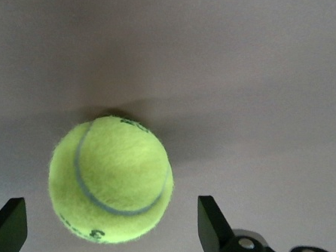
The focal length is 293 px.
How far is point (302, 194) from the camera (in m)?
0.208
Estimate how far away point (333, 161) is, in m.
0.194
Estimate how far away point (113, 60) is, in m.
0.155
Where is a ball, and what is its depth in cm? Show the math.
Pixel: (111, 179)
Edges: (90, 121), (129, 240)
Apparent size = sqrt((129 - 90)**2 + (240 - 121)**2) = 125 px
Real size ~ 5.8 cm
Distance from the camera = focal length * real size / apparent size = 293 * 5.8 / 125 = 13.6 cm
